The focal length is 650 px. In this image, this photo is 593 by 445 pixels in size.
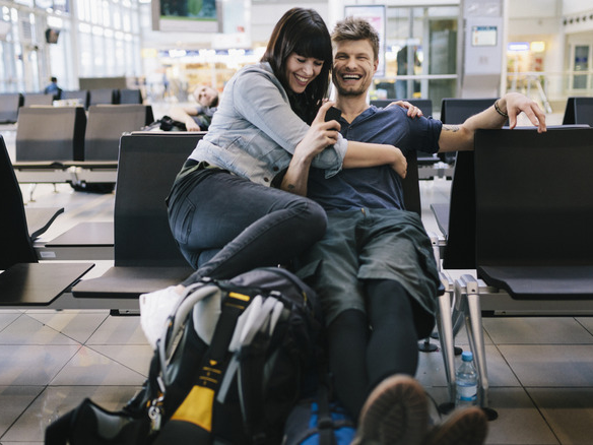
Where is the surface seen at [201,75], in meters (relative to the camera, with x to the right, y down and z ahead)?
(-3.45, -5.32, 23.35)

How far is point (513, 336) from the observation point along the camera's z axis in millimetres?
2781

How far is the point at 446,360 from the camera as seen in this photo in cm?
209

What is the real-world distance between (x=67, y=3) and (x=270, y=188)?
64.0ft

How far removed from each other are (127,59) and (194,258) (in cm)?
2664

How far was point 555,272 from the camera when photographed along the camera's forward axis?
87.7 inches

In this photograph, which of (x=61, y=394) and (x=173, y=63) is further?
(x=173, y=63)

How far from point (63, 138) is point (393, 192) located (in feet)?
13.6

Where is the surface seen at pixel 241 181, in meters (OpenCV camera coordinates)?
(-0.16, -0.12, 1.89)

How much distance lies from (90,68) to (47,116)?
17.7 metres

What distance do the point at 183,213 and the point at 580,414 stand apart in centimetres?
139

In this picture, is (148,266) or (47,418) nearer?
(47,418)

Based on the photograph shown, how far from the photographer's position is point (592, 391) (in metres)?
2.23

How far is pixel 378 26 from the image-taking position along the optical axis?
30.5ft

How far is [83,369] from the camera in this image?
244 centimetres

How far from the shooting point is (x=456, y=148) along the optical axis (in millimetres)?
2338

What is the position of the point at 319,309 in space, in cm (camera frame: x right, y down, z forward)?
(5, 21, 155)

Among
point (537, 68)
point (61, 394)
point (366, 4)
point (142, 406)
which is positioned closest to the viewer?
point (142, 406)

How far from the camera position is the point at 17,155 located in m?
5.47

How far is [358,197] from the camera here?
208 centimetres

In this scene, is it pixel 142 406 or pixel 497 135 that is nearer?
pixel 142 406

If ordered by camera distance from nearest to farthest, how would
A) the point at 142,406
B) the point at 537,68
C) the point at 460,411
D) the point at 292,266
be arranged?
1. the point at 460,411
2. the point at 142,406
3. the point at 292,266
4. the point at 537,68

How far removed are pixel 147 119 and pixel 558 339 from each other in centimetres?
419
